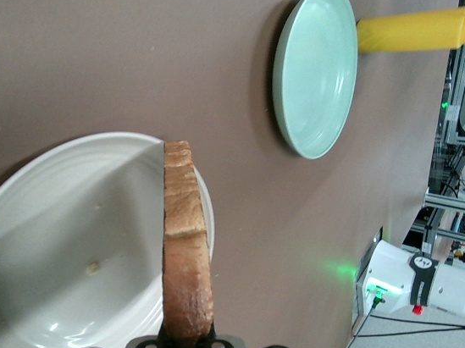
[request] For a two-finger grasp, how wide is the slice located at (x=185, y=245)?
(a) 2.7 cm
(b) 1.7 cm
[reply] (b)
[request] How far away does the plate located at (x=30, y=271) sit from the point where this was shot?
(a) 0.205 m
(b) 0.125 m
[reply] (a)
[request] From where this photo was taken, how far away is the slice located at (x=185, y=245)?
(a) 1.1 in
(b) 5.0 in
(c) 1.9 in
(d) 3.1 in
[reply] (b)
